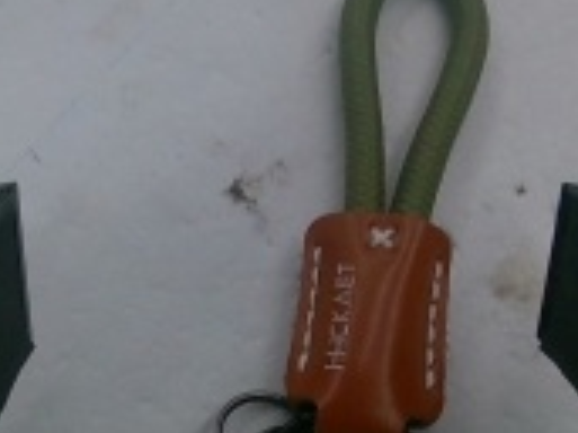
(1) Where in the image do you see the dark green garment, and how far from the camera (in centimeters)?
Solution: Not visible.
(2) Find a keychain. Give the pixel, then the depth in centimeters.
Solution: <366, 323>, 11.6cm
